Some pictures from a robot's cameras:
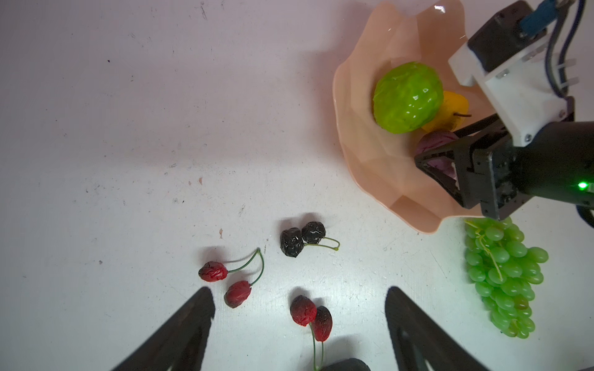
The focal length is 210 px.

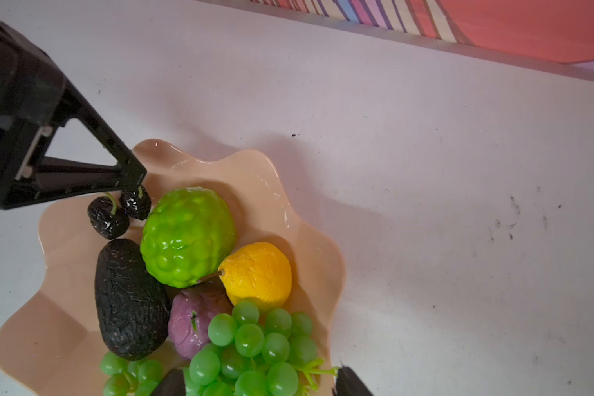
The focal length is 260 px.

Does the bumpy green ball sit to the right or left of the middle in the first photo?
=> right
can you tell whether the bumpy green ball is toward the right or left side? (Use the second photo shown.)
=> left
